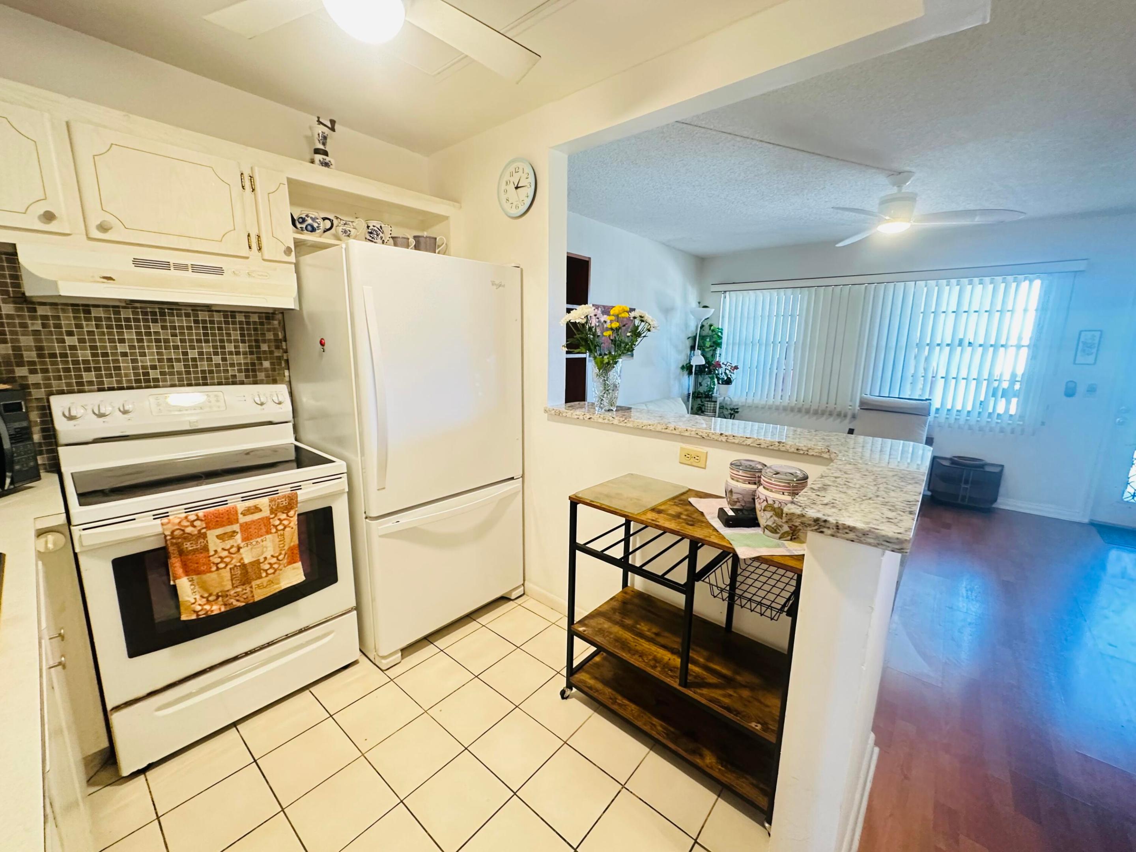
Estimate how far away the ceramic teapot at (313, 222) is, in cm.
207.2
